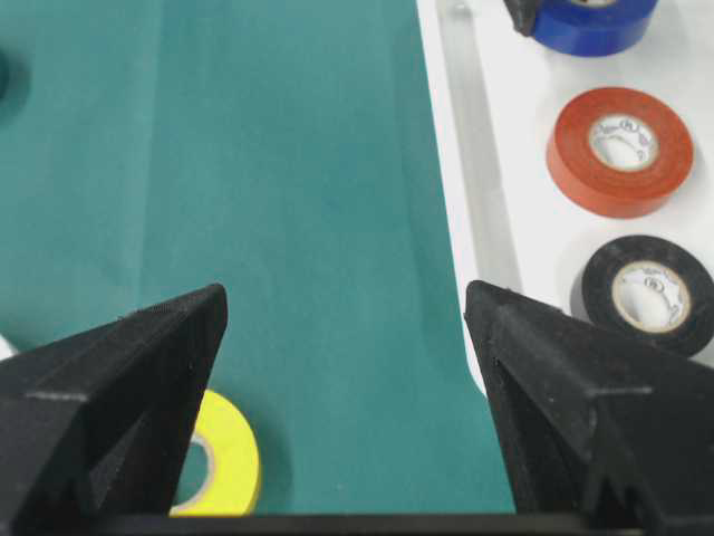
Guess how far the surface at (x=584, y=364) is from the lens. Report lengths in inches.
4 in.
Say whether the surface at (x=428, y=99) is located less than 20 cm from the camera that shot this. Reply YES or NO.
NO.
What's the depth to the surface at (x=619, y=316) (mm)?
336 mm.
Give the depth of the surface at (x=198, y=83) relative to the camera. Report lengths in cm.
41 cm.
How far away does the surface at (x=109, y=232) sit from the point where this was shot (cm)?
37 cm.
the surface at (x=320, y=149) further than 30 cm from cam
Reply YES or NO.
YES.
